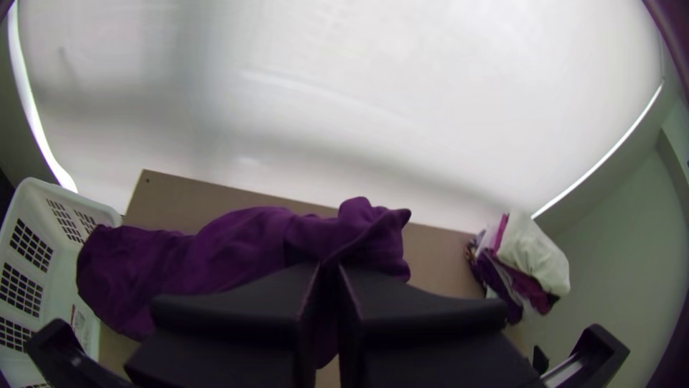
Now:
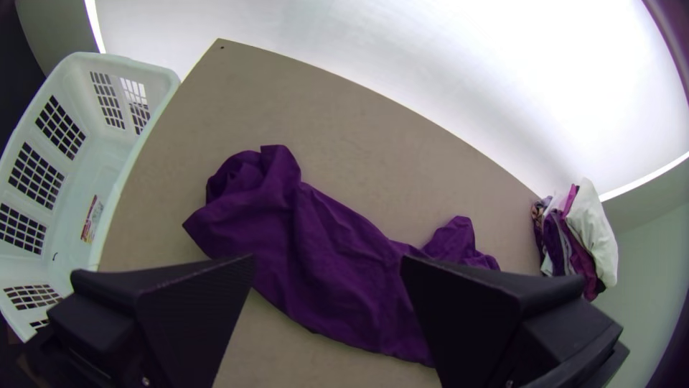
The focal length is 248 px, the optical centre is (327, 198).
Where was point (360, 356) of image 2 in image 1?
out of view
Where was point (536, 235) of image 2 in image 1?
[473, 273]
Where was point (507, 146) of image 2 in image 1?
[427, 201]
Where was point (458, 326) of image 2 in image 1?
on the gripper
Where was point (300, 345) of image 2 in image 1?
out of view
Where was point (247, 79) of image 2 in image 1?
[171, 211]
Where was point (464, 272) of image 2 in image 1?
on the gripper
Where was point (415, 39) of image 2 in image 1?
[309, 141]
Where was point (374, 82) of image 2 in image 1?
[283, 183]
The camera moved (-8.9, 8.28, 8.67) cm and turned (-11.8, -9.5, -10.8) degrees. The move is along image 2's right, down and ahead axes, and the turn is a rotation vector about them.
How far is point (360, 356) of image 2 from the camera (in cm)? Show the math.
In image 1: out of view, so can't triangulate
Depth ≈ 29.2 cm
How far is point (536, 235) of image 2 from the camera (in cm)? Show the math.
In image 1: (473, 273)
Lens distortion: too large to triangulate
Depth ≈ 52.3 cm
